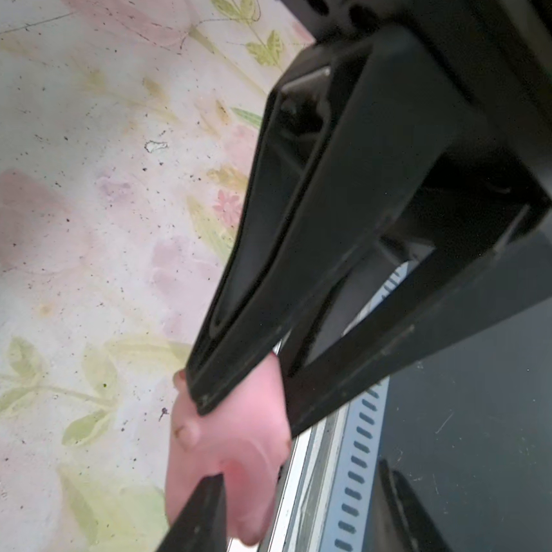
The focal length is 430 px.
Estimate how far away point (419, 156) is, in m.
0.078
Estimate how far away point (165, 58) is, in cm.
35.5
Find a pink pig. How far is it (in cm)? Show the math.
Pixel: (235, 442)
Edge pixels: (170, 442), (290, 451)
Size in the image = √((290 − 170)² + (451 − 442)²) = 120 px
True size ≈ 2.7 cm
Distance from the camera = focal length × true size / size in the image = 430 × 2.7 / 120 = 9.7 cm
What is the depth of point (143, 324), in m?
0.283
